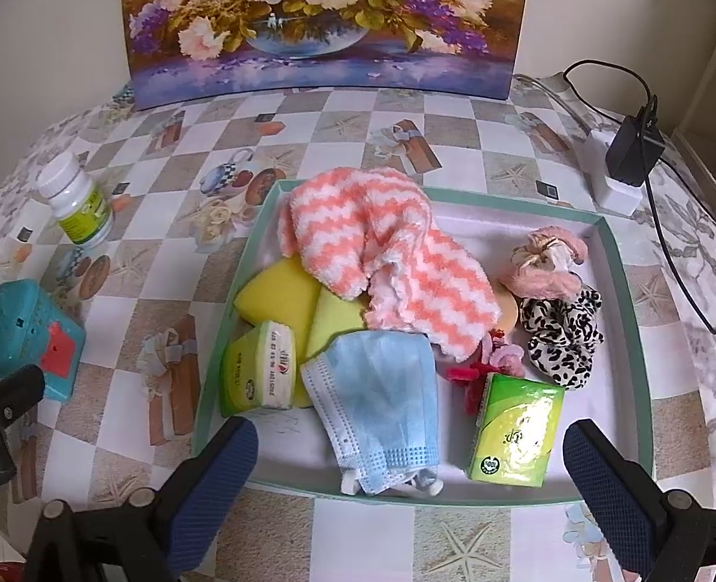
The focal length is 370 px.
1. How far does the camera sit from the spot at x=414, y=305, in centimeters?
Approximately 22.3 centimeters.
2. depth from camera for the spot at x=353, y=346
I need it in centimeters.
Approximately 20.0 centimeters.
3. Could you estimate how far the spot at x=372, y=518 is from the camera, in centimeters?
Approximately 19.0 centimeters.
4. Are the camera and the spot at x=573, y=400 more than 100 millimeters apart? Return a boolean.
True
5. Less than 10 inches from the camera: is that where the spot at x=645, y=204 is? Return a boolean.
False
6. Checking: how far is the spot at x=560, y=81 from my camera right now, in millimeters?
Approximately 445 millimeters.
